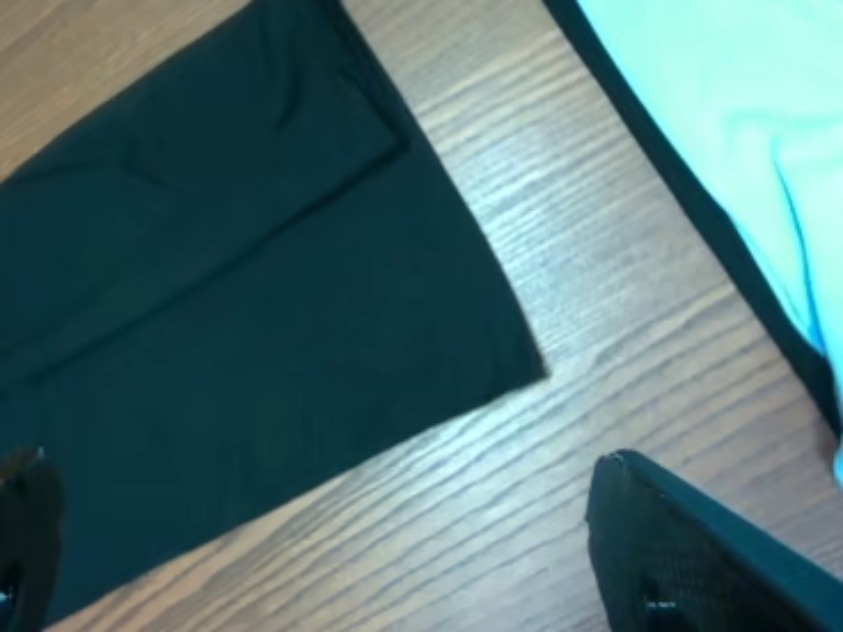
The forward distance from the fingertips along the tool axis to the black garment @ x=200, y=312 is 317 millimeters.
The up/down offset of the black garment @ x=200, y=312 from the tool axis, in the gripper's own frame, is 171 millimeters down.
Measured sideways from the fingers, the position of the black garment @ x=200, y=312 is 78 millimeters to the left.
